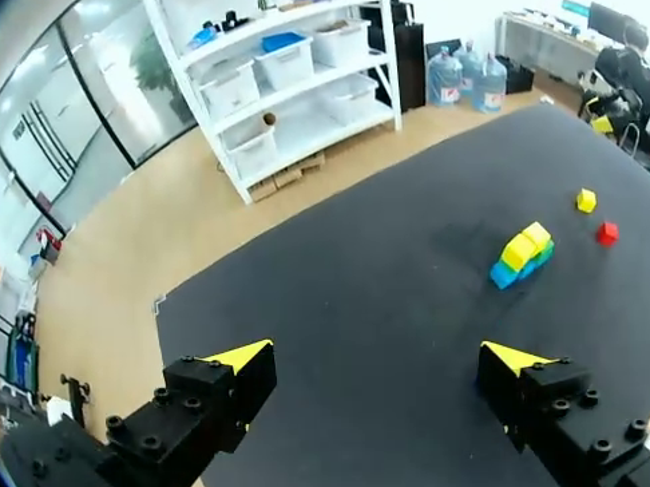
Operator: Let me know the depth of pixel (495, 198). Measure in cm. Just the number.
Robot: 43.5
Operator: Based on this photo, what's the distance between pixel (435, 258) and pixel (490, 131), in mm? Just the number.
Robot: 387
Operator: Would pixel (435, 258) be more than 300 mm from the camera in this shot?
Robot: Yep
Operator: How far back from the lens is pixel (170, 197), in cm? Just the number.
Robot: 209.6
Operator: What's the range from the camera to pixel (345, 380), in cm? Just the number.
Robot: 33.8
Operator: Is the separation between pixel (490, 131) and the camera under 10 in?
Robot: Nope
